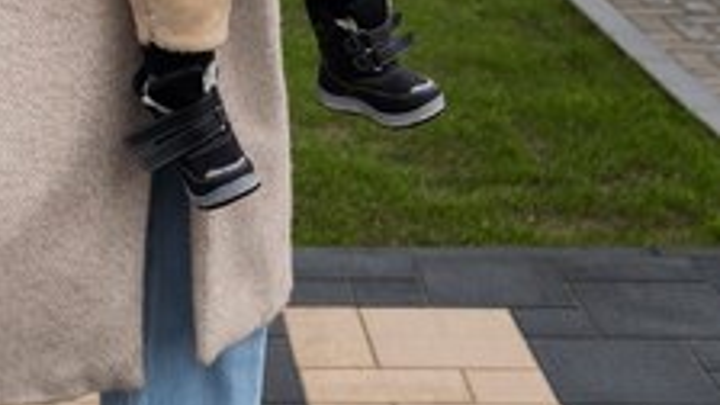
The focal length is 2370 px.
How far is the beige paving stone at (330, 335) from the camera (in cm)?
466.8
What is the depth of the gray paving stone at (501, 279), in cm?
503.9
